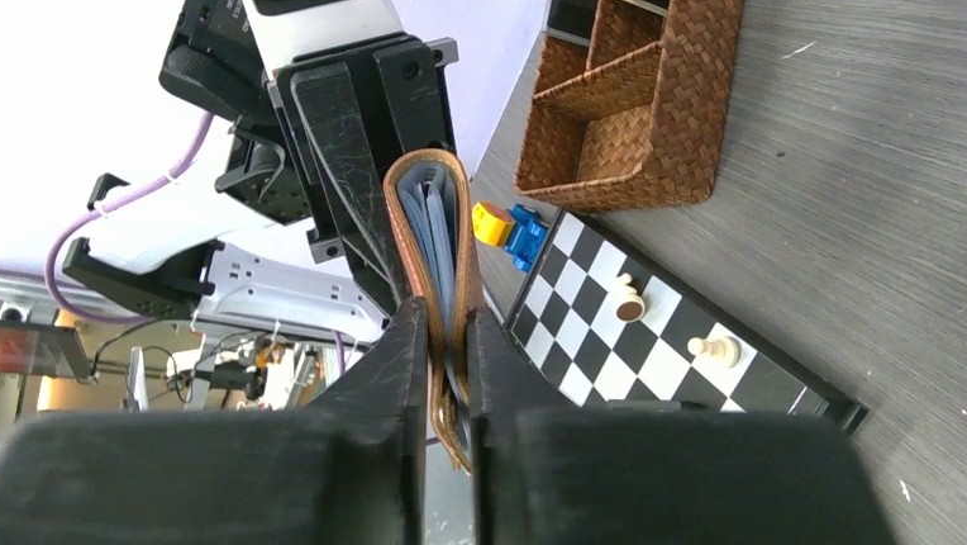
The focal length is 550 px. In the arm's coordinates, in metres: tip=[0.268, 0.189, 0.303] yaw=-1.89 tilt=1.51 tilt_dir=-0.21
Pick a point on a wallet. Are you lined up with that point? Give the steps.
Wallet: at (439, 247)
Going straight down, the gripper lands at: (956, 433)
Error right in the image ~ 0.012 m, after correcting for the viewing angle (in raw pixels, the point is left of the landing spot)
Error up in the image ~ 0.008 m
Image right, in the arm's axes = (cos(yaw), sin(yaw)) = (cos(-1.89), sin(-1.89)) = (-0.314, -0.949)
Image up, in the arm's axes = (-sin(yaw), cos(yaw)) = (0.949, -0.314)
Move = error right * image right + error up * image up = 0.012 * (-0.314, -0.949) + 0.008 * (0.949, -0.314) = (0.004, -0.014) m
New position = tip + move = (0.268, 0.189) + (0.004, -0.014) = (0.272, 0.175) m
Length of the move = sqrt(0.004**2 + (-0.014)**2) = 0.015 m
Lined up (within 0.02 m)? 0.015 < 0.02, so yes
